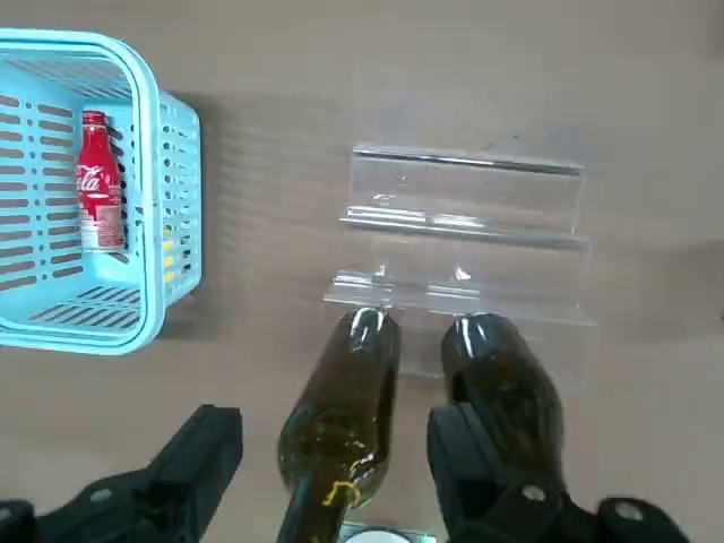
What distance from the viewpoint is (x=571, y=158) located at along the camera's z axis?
1.818 ft

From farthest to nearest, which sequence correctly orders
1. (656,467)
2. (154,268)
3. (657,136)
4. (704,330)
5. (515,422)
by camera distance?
(656,467), (704,330), (657,136), (154,268), (515,422)

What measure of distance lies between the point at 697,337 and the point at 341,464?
1.878 feet

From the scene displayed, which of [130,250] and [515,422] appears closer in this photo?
[515,422]

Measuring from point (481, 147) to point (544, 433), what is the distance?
388mm

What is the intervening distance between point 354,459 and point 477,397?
118 mm

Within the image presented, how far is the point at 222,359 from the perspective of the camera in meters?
0.656

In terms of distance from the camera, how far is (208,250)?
2.046ft

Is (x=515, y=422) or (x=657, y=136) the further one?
(x=657, y=136)

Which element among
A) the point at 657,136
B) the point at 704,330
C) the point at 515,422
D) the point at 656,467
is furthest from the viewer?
the point at 656,467

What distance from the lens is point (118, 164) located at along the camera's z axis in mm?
608

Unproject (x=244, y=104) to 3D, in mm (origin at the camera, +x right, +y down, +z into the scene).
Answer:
(-160, -228, 578)

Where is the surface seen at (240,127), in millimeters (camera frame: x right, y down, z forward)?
(-168, -200, 585)

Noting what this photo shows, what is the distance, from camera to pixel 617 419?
0.618 metres

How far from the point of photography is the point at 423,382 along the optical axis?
634 mm

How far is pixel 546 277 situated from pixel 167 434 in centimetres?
62.0

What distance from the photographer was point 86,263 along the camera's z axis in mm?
627

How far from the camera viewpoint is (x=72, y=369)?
68.4 cm

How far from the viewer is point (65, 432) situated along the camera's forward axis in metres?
0.709

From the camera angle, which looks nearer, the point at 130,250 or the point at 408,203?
the point at 408,203

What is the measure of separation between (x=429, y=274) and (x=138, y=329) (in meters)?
0.361

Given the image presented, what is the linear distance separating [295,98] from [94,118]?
0.866ft

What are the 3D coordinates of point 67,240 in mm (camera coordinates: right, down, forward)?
(-406, -49, 591)
